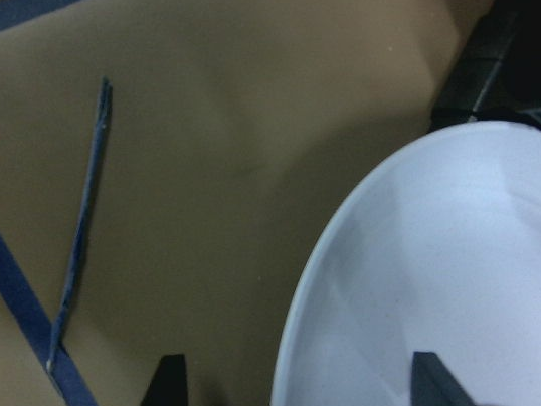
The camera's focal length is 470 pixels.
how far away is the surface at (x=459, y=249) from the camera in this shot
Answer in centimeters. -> 19.4 centimeters
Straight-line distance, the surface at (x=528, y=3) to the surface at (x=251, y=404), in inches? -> 8.5 inches
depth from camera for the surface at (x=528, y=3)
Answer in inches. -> 8.3 inches
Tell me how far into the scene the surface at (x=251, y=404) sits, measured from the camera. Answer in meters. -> 0.194 meters
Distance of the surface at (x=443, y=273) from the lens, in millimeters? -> 193 millimeters
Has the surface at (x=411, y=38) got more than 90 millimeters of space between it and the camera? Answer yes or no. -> Yes
